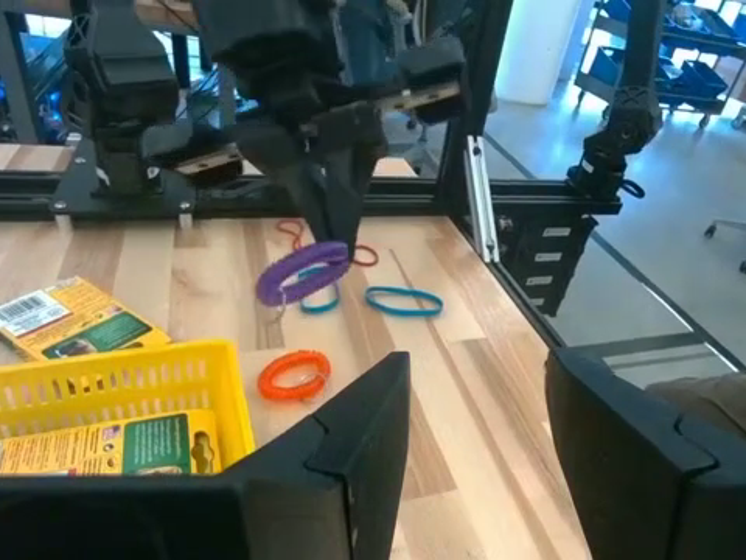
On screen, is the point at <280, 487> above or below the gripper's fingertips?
below
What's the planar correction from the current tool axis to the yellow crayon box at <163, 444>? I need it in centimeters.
17.0 cm left and 13.1 cm down
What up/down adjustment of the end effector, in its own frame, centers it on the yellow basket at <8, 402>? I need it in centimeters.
10.2 cm down
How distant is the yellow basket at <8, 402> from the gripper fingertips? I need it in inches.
12.1 in
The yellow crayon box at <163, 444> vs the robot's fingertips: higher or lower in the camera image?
lower
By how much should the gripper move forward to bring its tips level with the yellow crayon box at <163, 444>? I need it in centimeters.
14.4 cm
